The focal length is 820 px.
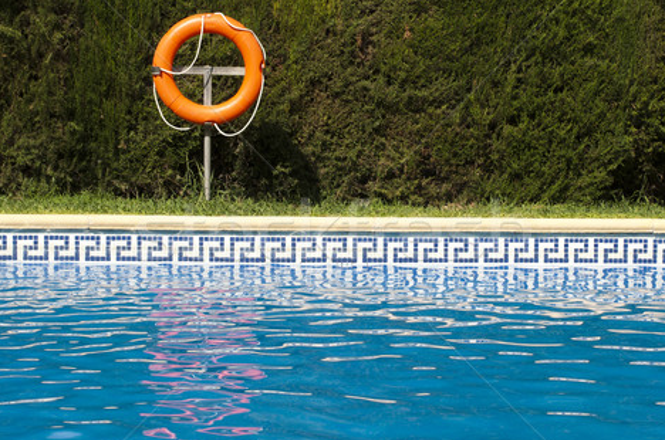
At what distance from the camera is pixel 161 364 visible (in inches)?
123

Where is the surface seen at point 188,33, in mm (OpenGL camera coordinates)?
(-1360, 1762, -7785)

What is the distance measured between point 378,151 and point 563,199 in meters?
1.99

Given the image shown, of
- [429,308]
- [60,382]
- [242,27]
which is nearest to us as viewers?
[60,382]

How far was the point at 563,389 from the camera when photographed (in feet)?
9.29

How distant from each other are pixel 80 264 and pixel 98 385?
11.8 ft

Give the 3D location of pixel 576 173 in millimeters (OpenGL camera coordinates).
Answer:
(2537, 480, -8566)

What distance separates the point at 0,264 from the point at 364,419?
457 centimetres

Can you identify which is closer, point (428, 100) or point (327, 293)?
point (327, 293)

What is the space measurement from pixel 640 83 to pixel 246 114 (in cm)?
413

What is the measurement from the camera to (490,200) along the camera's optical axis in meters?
8.61

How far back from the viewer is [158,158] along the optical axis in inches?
334

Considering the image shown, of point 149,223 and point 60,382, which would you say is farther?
point 149,223

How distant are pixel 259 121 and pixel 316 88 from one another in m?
0.71

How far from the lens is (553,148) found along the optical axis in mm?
8507

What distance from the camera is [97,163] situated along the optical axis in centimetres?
849

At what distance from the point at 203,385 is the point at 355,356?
2.31 feet

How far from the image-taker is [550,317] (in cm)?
422

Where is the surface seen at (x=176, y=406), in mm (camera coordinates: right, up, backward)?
(-492, -591, -2594)

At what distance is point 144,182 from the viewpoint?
8.57m

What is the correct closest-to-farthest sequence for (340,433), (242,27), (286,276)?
1. (340,433)
2. (286,276)
3. (242,27)

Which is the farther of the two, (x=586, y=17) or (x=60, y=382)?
(x=586, y=17)

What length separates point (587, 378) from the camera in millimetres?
2985
